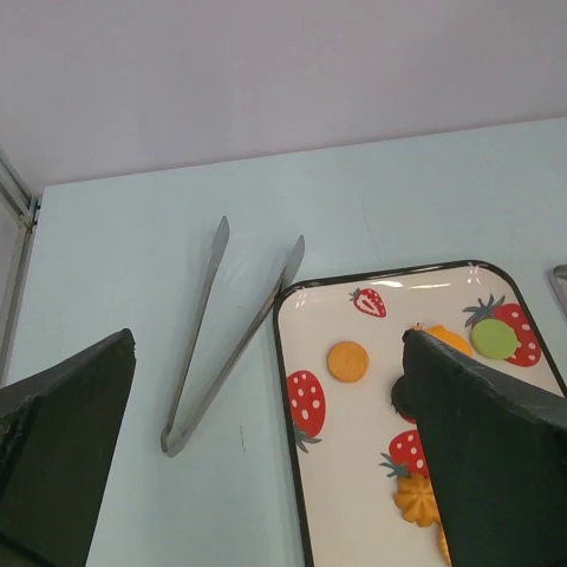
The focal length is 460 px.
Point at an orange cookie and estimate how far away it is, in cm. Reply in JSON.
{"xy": [347, 357], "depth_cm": 47.0}
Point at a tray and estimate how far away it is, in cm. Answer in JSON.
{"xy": [351, 519], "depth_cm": 39.4}
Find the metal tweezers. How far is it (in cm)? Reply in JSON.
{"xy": [171, 445], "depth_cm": 44.0}
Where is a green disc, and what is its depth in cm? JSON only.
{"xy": [493, 337], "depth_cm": 47.1}
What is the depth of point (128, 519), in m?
0.407
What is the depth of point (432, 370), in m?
0.122
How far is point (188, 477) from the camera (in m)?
0.423
